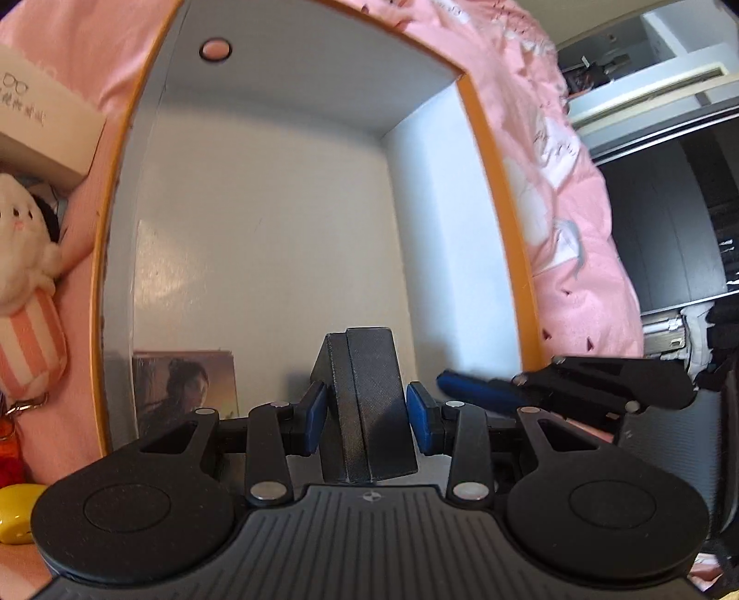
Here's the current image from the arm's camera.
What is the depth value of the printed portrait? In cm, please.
15.5 centimeters
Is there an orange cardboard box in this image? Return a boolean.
True
